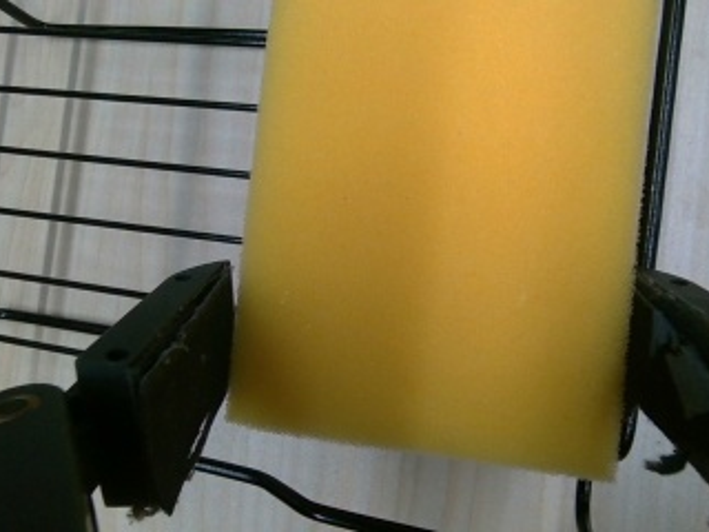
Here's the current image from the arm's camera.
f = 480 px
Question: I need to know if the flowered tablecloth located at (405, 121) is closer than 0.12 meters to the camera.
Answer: I can't see the flowered tablecloth here.

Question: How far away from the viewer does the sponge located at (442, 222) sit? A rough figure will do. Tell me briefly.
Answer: The distance from the camera to the sponge located at (442, 222) is 0.08 meters.

